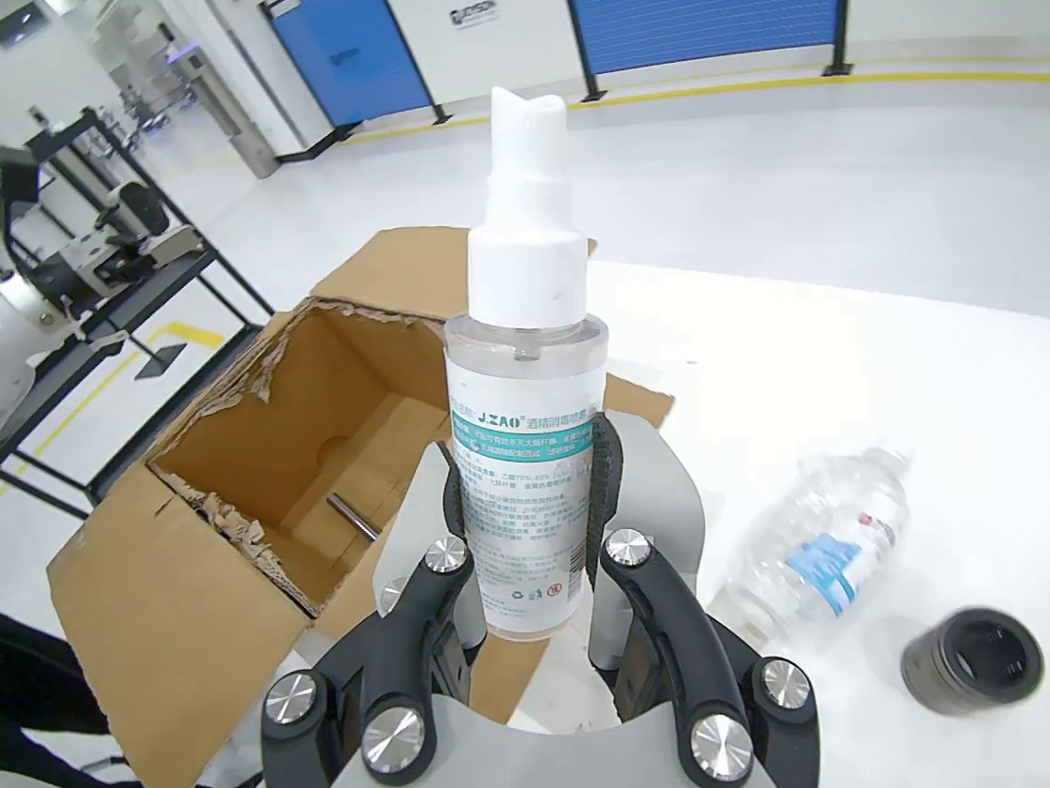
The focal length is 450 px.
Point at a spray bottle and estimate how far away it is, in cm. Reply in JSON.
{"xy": [527, 356], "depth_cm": 9.6}
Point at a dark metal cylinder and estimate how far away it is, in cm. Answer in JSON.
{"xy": [977, 661], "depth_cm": 23.7}
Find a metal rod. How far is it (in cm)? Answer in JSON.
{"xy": [335, 500], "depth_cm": 50.5}
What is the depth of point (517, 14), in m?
2.633
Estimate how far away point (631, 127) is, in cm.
239.4
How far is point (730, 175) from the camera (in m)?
1.872
